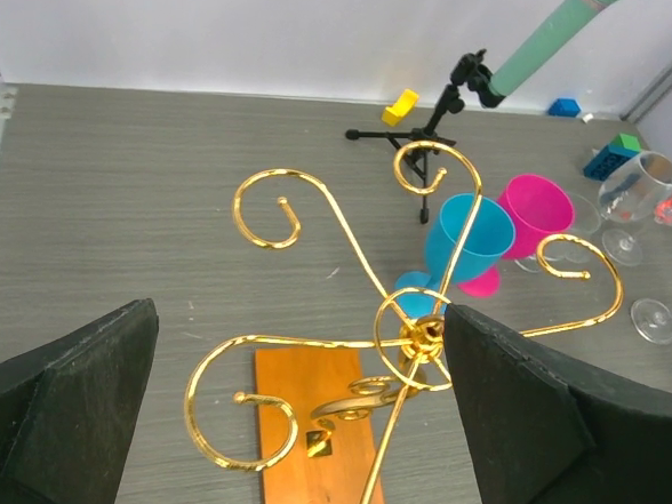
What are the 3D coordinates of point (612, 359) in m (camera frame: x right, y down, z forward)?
(0.373, 0.146, 0.688)

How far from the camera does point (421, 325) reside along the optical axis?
25.6 cm

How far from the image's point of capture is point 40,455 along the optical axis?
0.266ft

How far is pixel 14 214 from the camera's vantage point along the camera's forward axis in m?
0.581

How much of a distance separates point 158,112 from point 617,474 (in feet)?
2.504

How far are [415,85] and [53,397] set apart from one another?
0.856 meters

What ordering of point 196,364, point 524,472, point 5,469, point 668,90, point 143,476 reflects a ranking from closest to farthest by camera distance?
point 5,469 → point 524,472 → point 143,476 → point 196,364 → point 668,90

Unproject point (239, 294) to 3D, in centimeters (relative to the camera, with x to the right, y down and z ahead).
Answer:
(-11.9, 5.2, 60.2)

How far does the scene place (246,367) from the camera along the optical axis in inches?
21.88

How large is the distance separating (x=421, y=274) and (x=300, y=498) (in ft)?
1.074

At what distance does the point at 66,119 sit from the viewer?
67.7cm

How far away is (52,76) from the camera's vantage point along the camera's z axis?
0.706 m

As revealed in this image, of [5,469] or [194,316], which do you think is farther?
[194,316]

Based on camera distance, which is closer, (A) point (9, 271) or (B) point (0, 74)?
(A) point (9, 271)

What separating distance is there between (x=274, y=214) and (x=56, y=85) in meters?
0.389

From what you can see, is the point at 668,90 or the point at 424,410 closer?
the point at 424,410

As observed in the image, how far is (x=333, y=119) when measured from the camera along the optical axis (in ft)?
2.649

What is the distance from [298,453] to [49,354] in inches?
17.69

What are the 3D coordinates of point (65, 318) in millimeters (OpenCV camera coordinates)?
(-302, 74, 533)

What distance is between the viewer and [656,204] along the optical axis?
65.7 cm

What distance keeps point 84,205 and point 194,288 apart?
18.6cm

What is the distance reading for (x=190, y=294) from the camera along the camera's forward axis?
58.5 centimetres

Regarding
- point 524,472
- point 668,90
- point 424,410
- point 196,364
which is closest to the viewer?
point 524,472
